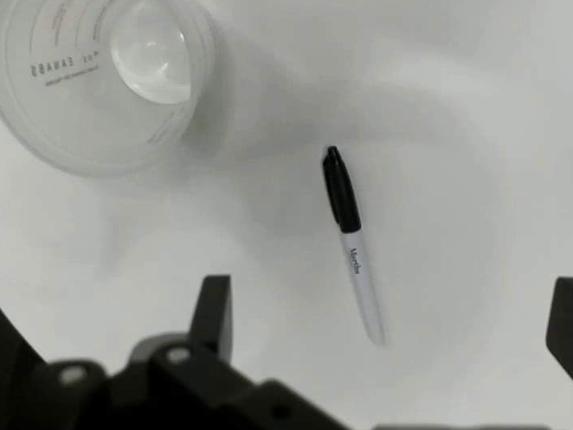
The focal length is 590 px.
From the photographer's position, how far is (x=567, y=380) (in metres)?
0.41

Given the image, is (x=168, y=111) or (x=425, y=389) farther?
(x=425, y=389)

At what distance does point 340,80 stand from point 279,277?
5.32 inches

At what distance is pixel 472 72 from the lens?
340mm

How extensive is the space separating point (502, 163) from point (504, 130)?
0.02m

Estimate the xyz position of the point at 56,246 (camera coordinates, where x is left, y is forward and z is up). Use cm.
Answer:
(15.8, 40.4, -2.2)

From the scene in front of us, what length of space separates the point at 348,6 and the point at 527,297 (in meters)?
0.22

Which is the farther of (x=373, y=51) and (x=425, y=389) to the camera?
(x=425, y=389)

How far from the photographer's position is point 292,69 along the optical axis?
0.35m

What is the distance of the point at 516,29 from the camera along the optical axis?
0.33 meters

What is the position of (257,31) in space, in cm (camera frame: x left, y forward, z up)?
(1.7, 34.3, 10.5)

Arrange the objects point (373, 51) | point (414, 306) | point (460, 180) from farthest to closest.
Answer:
1. point (414, 306)
2. point (460, 180)
3. point (373, 51)

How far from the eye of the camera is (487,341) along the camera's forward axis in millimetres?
402

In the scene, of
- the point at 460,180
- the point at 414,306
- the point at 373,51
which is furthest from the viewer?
the point at 414,306

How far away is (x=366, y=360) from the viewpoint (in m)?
0.42

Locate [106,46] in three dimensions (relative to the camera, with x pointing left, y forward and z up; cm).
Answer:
(10.7, 35.3, 10.0)

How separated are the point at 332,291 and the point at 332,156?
0.10 m

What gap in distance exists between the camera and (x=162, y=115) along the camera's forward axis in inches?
14.24

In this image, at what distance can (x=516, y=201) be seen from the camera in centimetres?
36.5

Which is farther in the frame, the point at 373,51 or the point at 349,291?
the point at 349,291

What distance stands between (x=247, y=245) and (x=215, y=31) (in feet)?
0.44

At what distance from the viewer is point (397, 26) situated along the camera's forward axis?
335 millimetres

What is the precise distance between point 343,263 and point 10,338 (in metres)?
1.12
